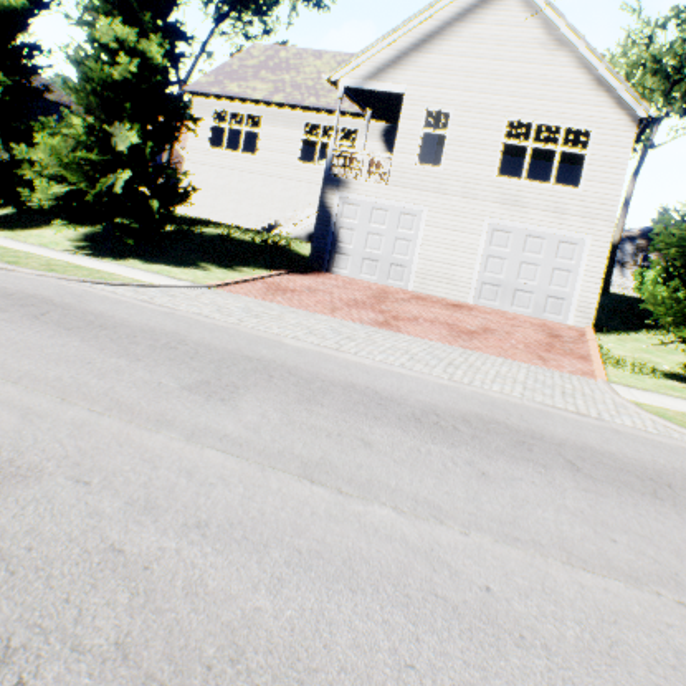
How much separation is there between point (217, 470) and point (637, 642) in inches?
130

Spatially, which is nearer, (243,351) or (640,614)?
(640,614)

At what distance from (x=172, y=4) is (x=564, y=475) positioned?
54.5 ft

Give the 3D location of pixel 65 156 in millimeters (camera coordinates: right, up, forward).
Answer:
(-7775, 5382, 15594)

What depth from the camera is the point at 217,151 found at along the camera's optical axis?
26.3 meters

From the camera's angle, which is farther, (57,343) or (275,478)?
(57,343)

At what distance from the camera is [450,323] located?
47.3 feet

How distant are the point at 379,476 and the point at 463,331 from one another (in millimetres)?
9268

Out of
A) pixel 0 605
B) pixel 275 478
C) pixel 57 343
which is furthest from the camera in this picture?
pixel 57 343

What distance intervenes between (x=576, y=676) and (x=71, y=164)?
16.3 m

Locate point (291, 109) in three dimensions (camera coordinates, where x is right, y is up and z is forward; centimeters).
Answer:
(-236, 1108, 2445)

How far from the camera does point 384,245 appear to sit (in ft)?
61.0

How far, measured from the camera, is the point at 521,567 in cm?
393

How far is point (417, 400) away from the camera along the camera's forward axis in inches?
295

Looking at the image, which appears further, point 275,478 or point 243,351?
point 243,351

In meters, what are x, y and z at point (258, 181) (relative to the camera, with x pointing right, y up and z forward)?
(-3.98, 7.94, 25.62)

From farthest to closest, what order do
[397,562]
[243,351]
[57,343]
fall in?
[243,351] → [57,343] → [397,562]

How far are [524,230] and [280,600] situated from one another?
15.7m

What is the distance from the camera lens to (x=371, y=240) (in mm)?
18755

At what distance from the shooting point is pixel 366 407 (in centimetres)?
688

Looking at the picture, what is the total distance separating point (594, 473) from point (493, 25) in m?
15.9

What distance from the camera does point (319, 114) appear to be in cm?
2400

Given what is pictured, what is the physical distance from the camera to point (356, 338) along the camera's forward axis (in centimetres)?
1078
